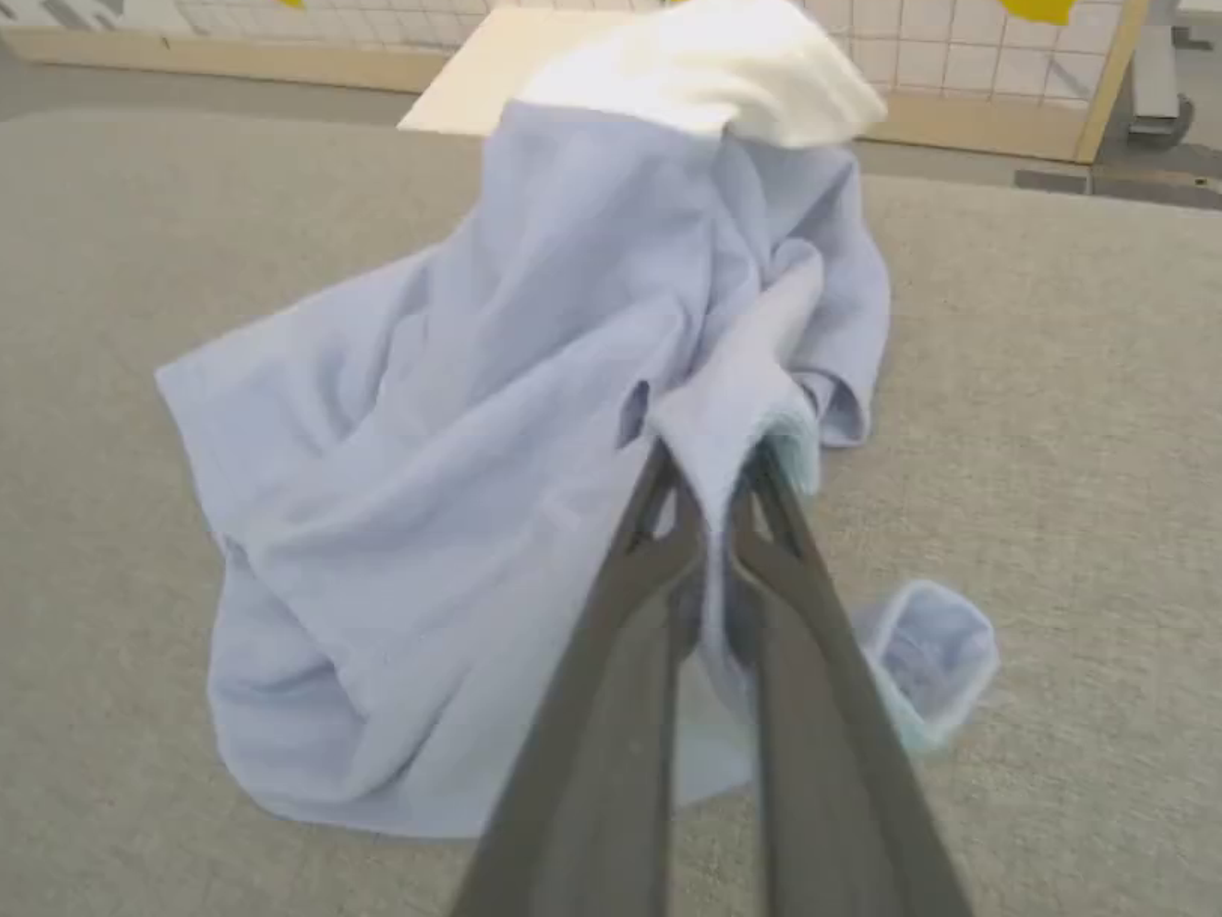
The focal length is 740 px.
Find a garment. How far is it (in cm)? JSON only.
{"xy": [653, 286], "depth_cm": 18.9}
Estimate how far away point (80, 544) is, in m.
0.266
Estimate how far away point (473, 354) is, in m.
0.194
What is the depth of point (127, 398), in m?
0.303
